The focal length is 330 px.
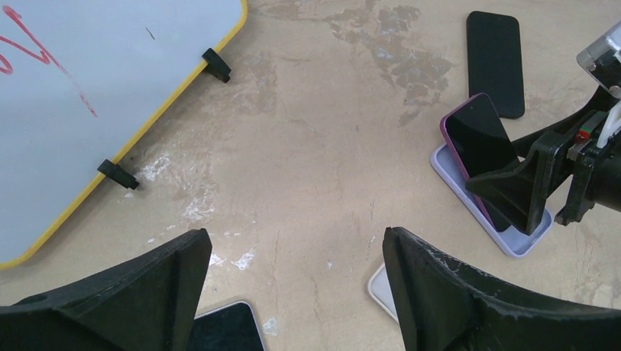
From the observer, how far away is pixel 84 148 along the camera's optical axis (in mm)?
296

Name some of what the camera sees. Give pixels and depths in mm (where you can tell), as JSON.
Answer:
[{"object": "case", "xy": [521, 240]}, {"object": "phone", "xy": [478, 139], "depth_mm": 339}]

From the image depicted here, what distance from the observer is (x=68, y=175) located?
29.4 centimetres

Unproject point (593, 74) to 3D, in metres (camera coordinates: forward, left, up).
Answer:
(0.213, -0.187, 0.067)

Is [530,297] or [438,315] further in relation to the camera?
[438,315]

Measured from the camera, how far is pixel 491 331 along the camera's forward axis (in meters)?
0.065

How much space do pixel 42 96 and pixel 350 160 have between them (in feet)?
0.937

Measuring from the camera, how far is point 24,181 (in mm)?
275

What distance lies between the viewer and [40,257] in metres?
0.313

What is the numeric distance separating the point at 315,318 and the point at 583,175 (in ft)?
0.851

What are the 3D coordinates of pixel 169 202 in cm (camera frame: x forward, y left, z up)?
(33.8, 14.5, -2.8)

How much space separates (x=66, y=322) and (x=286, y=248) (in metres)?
0.279

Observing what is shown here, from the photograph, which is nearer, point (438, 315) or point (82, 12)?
point (438, 315)

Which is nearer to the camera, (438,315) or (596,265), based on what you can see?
(438,315)

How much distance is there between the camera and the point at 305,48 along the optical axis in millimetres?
400

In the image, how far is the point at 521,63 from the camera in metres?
0.420

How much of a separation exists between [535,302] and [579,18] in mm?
571

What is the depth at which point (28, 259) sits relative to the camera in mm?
312
